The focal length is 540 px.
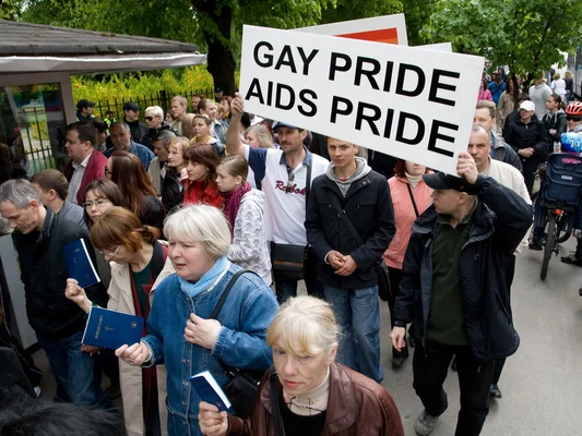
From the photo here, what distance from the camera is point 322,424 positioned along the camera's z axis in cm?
207

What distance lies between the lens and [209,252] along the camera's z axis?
2.41m

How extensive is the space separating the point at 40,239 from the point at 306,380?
2.24m

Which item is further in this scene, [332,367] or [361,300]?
[361,300]

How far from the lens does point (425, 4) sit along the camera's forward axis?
27392 millimetres

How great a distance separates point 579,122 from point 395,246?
4463mm

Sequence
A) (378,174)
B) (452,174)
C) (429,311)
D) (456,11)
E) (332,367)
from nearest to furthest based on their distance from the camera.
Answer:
1. (332,367)
2. (452,174)
3. (429,311)
4. (378,174)
5. (456,11)

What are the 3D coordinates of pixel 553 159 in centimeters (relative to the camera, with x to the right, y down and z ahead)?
(295, -66, 607)

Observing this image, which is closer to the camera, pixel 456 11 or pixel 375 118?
pixel 375 118

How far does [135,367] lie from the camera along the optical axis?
10.4 feet

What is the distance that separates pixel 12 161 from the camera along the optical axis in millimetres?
5271

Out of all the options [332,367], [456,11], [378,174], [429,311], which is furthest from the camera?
[456,11]

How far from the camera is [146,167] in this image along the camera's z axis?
670 centimetres

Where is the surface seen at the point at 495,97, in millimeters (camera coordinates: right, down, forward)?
(6910, -4083, 18266)

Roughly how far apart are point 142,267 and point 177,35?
11.7 metres

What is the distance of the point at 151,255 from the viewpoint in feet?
10.3

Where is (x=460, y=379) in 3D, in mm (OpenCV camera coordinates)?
(1025, 982, 3272)

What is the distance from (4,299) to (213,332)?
10.4 feet

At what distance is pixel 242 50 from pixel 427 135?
4.88ft

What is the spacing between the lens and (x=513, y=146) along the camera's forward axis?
28.1ft

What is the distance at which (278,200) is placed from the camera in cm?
430

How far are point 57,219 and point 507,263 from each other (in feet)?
9.20

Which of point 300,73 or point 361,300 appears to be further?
point 361,300
